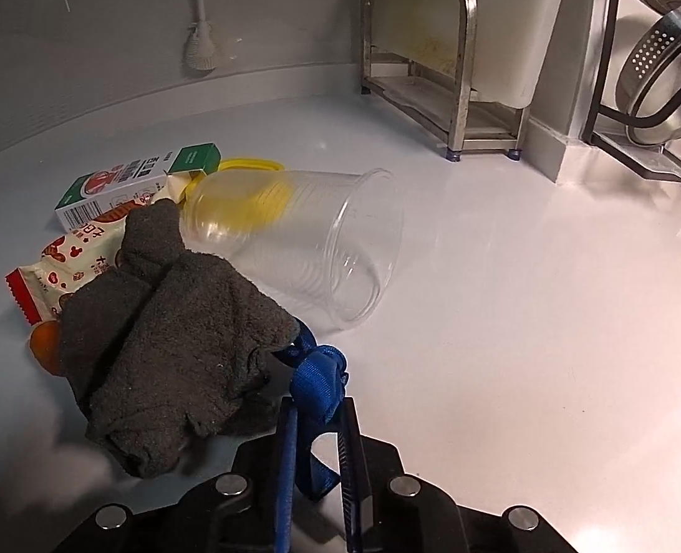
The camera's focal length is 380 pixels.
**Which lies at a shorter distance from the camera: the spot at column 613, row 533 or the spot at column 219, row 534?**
The spot at column 219, row 534

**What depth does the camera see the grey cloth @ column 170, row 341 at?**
~11.6 cm

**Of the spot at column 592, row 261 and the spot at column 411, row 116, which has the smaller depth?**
The spot at column 592, row 261

